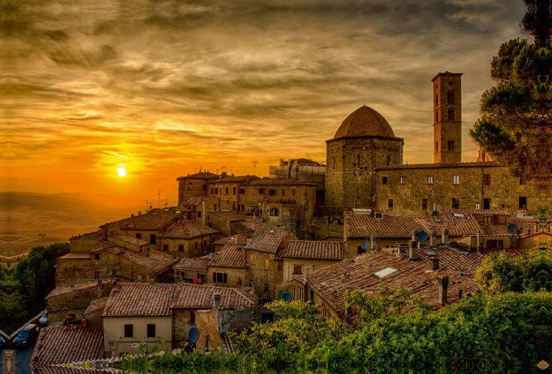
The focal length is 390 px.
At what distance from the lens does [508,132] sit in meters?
15.0

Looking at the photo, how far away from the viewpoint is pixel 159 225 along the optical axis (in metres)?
40.6

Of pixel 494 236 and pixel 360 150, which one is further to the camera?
pixel 360 150

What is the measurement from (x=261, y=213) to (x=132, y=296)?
26.2 metres

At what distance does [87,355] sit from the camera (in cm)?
1941

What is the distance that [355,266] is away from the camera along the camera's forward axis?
56.9 ft

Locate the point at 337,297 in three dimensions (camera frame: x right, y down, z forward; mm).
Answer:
(2093, 3730, 13117)

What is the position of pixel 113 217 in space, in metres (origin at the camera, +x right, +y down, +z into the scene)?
(-27.47, 5.07, 65.44)

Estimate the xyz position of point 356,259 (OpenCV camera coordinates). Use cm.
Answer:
(391, 354, 1881)

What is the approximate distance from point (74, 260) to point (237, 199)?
27.2 metres

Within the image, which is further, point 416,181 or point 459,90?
point 459,90

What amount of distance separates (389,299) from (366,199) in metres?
39.3

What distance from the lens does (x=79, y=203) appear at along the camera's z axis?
74000mm

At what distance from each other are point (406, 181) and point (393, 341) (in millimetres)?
37159

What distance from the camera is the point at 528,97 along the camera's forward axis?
46.8ft

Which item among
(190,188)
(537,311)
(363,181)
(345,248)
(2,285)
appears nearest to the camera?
(537,311)

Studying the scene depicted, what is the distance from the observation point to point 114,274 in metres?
29.8

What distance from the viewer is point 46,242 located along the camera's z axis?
156 ft

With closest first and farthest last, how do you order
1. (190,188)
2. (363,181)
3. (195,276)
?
(195,276), (363,181), (190,188)

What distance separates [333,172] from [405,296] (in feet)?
138

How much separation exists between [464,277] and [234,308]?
1017 cm

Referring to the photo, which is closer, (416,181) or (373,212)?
(373,212)

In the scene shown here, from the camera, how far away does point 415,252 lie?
16.8 meters
